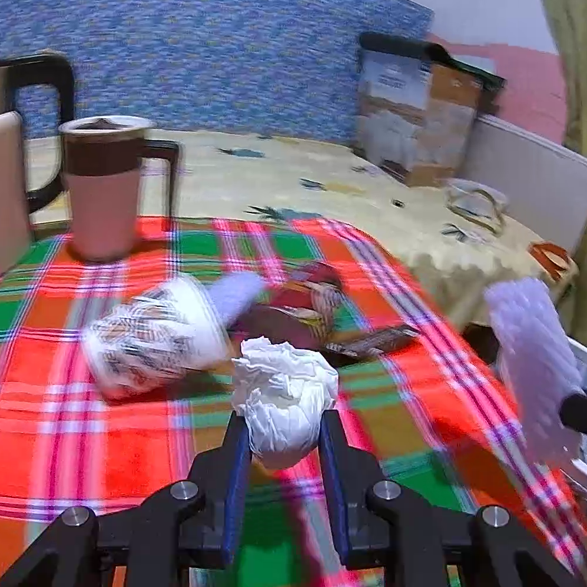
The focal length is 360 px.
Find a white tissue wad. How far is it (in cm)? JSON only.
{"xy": [283, 385], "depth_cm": 12.0}
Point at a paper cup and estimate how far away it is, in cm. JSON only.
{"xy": [168, 332], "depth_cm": 19.7}
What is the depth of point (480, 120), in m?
1.178
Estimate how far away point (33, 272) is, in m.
0.289
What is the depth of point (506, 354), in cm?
15.1
